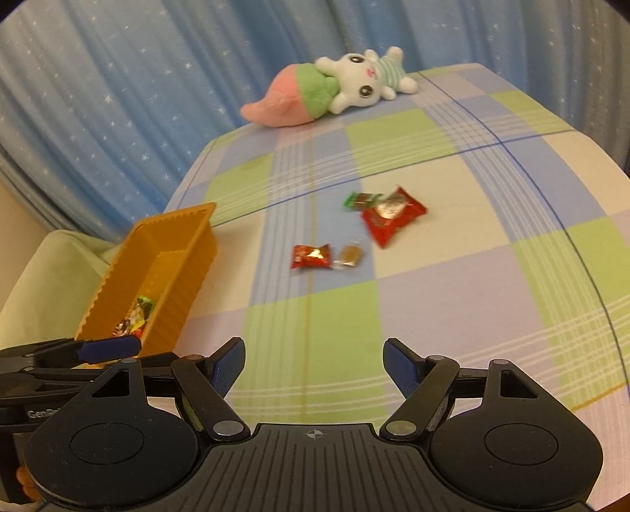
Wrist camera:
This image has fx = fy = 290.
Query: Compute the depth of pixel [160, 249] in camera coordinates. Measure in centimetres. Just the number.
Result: 48.4
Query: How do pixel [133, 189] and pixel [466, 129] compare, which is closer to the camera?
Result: pixel [466, 129]
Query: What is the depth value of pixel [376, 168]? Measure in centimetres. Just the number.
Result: 39.5
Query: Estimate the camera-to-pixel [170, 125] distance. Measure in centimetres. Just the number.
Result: 77.9
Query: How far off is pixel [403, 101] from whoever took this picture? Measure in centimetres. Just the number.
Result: 49.6
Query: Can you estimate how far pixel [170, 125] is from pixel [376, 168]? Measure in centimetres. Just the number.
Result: 74.5
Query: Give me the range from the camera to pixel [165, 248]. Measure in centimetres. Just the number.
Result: 47.7
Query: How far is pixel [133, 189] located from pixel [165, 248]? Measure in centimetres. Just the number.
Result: 77.1
